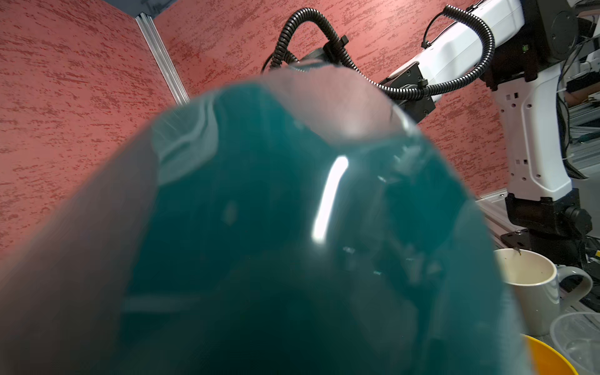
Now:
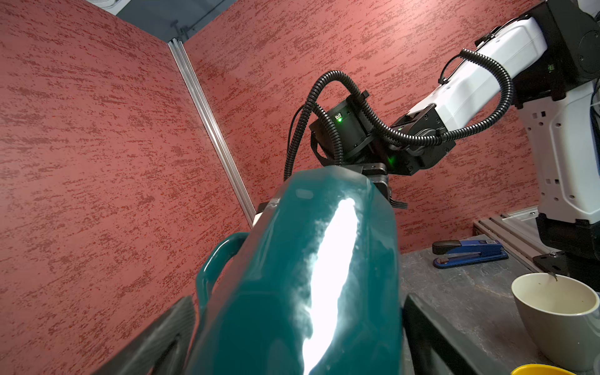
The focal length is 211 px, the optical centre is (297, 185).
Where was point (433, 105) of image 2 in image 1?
moved
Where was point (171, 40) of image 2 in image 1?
[138, 15]
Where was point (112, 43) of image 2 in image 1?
[67, 13]
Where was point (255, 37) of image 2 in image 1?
[232, 15]
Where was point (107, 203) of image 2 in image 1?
[69, 192]
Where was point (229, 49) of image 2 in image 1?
[205, 27]
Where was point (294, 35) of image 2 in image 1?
[274, 13]
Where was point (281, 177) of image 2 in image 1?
hidden
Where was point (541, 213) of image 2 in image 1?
[510, 193]
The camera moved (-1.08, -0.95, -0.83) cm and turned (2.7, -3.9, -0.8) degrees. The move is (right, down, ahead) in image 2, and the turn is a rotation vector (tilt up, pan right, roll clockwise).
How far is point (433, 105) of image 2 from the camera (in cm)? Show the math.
Match in image 1: it moved, so can't triangulate
Estimated depth ≈ 25.8 cm
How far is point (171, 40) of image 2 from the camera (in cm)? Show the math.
Match in image 1: (138, 15)
Lens distortion: small, but non-square pixels can throw off triangulation
Estimated depth ≈ 75.3 cm
